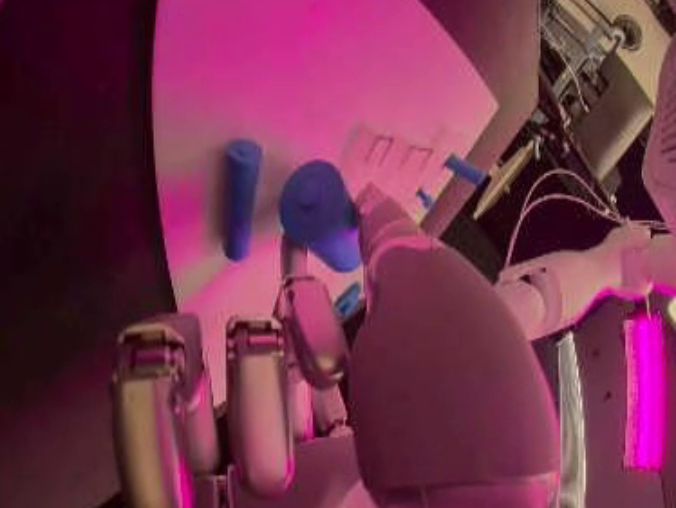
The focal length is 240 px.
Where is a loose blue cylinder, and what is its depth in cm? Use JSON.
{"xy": [241, 196], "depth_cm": 9.0}
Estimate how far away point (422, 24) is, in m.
0.103
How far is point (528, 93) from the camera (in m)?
0.355
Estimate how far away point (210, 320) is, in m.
0.159
